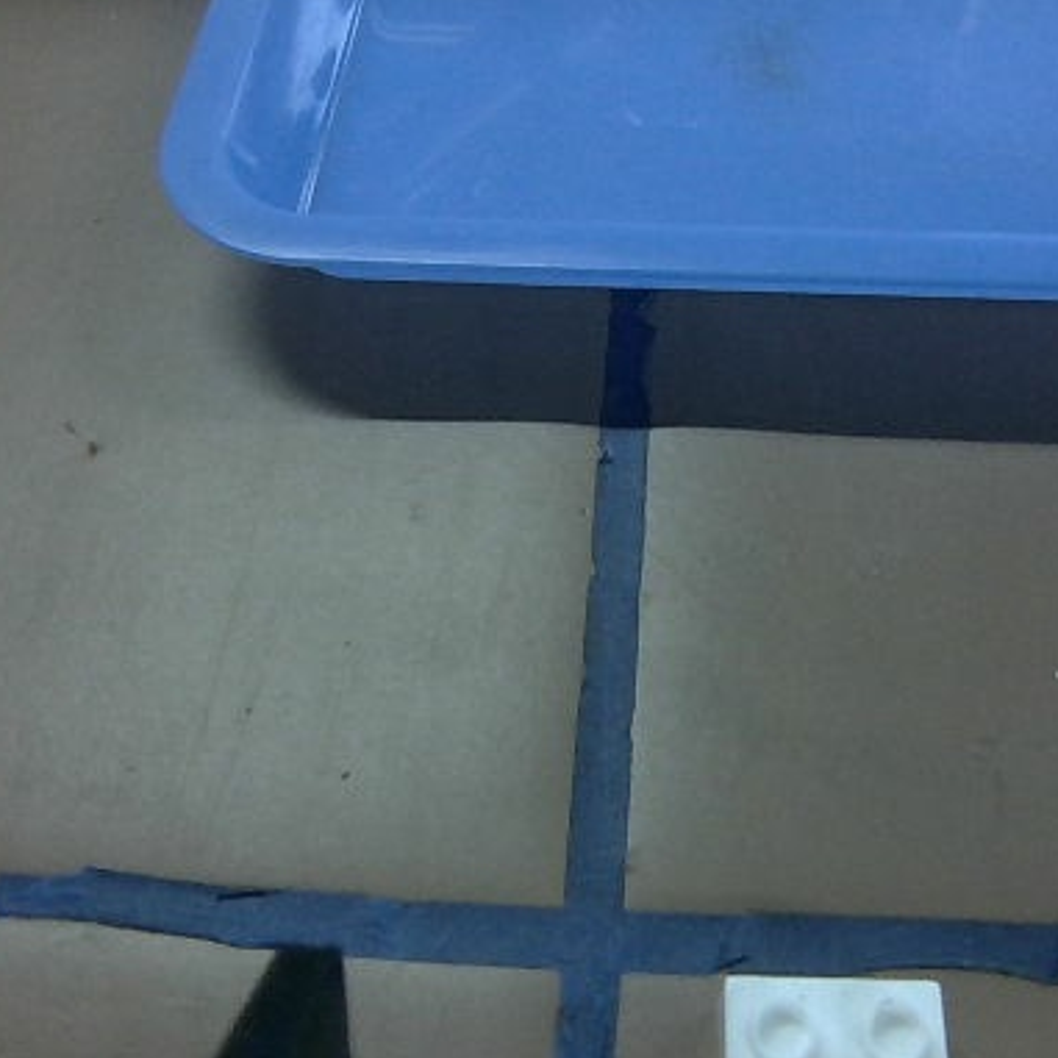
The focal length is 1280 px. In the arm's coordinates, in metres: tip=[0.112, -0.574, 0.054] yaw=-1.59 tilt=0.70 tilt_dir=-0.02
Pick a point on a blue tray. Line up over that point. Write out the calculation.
Blue tray: pixel (1028, 70)
Where the gripper would land: (724, 1035)
Offset right in the image: about 0.090 m
Offset up in the image: about 0.232 m
Image right, in the arm's axes = (cos(yaw), sin(yaw)) = (cos(-1.59), sin(-1.59)) = (-0.019, -1.000)
Image up, in the arm's axes = (-sin(yaw), cos(yaw)) = (1.000, -0.019)
Move = offset right * image right + offset up * image up = 0.090 * (-0.019, -1.000) + 0.232 * (1.000, -0.019) = (0.230, -0.094) m
Goal = tip + move = (0.112, -0.574) + (0.230, -0.094) = (0.342, -0.668) m
Length of the move = sqrt(0.230^2 + (-0.094)^2) = 0.248 m
Lined up before moving (within 0.02 m)? 0.248 >= 0.02, so no
